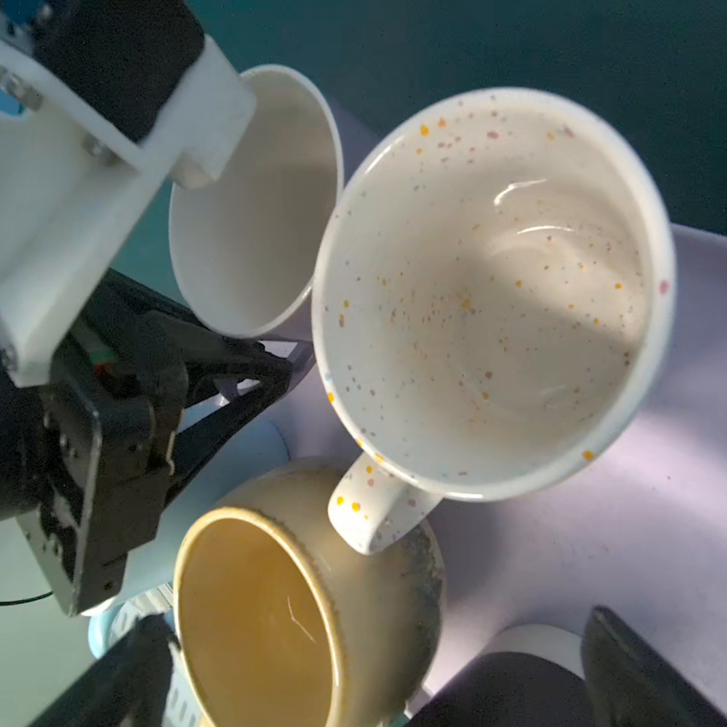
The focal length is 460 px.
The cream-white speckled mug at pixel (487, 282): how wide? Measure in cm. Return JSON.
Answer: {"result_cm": 8.7}
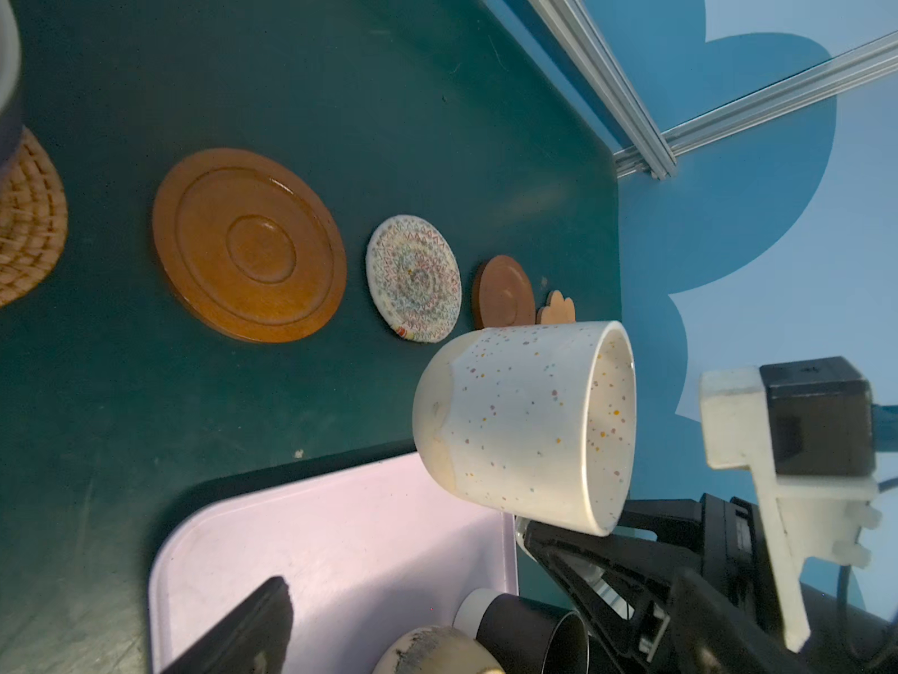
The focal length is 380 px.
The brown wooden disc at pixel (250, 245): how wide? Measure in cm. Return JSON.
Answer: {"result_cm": 10.3}
